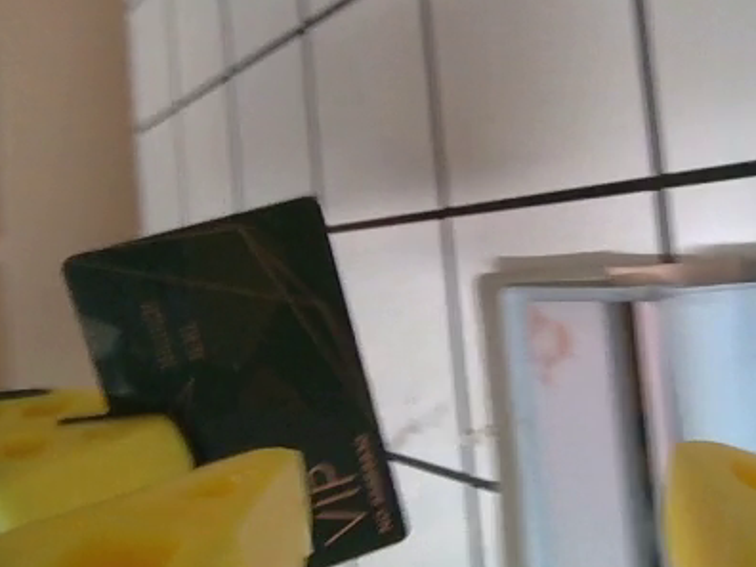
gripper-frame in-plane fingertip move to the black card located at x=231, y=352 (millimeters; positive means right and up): [-53, -27]
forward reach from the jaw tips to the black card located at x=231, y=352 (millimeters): 62
